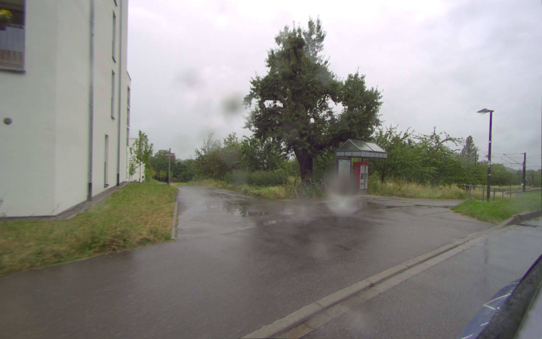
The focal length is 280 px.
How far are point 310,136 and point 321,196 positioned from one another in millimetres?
3344

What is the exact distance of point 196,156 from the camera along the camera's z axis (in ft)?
143

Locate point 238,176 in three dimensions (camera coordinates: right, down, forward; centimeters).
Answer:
(-191, 68, 1845)

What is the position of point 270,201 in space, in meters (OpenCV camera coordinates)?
(0.12, 1.38, 11.42)

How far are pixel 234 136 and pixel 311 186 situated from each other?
25256 millimetres

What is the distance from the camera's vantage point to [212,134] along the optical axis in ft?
148

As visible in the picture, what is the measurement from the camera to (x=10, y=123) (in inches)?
268

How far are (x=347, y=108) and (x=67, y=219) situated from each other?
535 inches

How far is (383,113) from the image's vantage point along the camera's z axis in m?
17.9

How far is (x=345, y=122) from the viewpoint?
1573 cm

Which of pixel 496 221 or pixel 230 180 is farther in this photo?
pixel 230 180

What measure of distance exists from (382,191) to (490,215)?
30.6ft

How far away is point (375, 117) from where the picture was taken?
17569 mm

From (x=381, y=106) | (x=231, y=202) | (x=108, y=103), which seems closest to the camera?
(x=231, y=202)

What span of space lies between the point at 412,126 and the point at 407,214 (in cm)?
1969

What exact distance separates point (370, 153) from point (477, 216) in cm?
659

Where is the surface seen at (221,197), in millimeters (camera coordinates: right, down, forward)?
(-1919, 1281, 11783)

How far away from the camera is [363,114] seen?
15.3 metres

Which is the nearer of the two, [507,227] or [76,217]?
[76,217]

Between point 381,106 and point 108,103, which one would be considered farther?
point 381,106

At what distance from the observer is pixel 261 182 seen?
651 inches

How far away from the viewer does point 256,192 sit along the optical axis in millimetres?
14026

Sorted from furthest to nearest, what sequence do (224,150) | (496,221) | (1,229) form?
(224,150), (496,221), (1,229)
